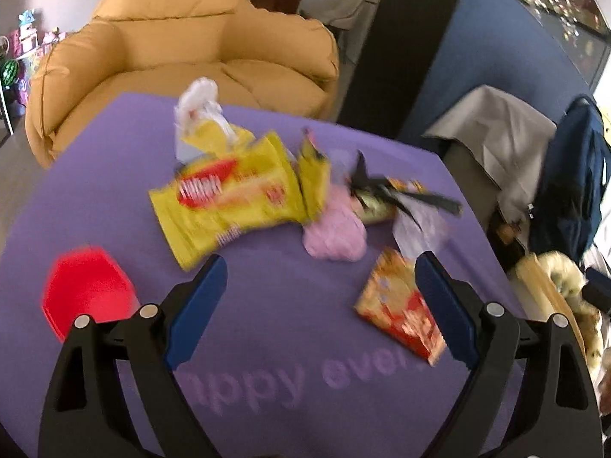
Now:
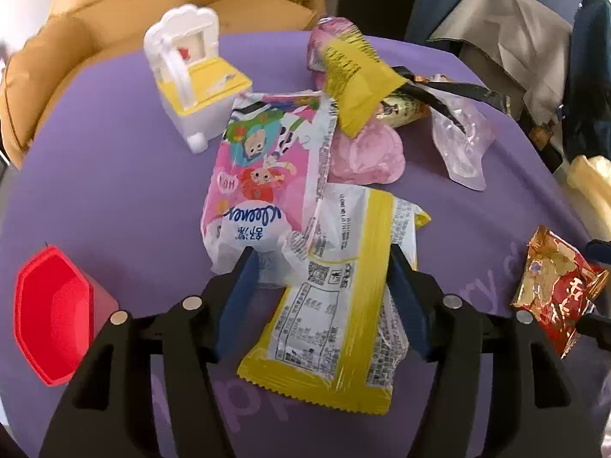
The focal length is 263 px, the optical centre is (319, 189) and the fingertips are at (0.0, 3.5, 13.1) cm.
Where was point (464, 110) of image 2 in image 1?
[427, 214]
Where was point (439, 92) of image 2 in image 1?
[408, 199]
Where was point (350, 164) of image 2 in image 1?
[326, 241]
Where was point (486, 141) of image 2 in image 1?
[442, 238]
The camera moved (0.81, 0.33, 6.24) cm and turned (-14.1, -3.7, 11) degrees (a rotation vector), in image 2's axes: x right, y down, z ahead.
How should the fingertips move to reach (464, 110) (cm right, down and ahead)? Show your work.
In image 1: (427, 214)
Lens distortion: too large to triangulate
Depth ~ 17.1 cm
Right of the camera ~ 11.0 cm
Down from the camera ~ -5.9 cm
Offset = (right, down, depth) - fingertips = (11.0, -5.9, 17.1) - (0.0, 3.5, 13.1) = (11.0, -9.4, 4.0) cm
If I closed now, would that point be between the fingertips? no
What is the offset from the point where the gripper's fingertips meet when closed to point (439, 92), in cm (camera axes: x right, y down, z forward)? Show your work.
In image 1: (408, 199)
Lens distortion: too large to triangulate
Depth ~ 15.6 cm
Right of the camera ~ 8.1 cm
Down from the camera ~ -6.5 cm
Offset = (right, down, depth) - fingertips = (8.1, -6.5, 15.6) - (0.0, 3.5, 13.1) = (8.1, -10.0, 2.5) cm
If I closed now, would that point be between the fingertips? no
